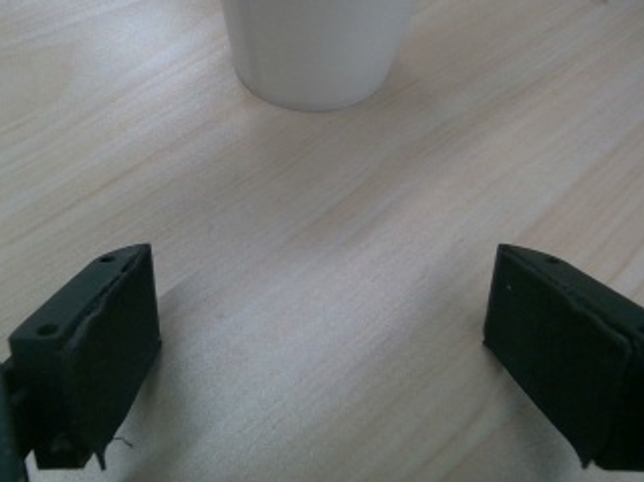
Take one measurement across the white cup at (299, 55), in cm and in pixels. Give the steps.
True span ≈ 5.2 cm
Edge pixels: (233, 55), (394, 55)
Apparent span = 394 - 233 = 161 px
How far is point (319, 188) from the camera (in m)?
0.134
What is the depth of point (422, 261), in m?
0.123
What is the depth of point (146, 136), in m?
0.143
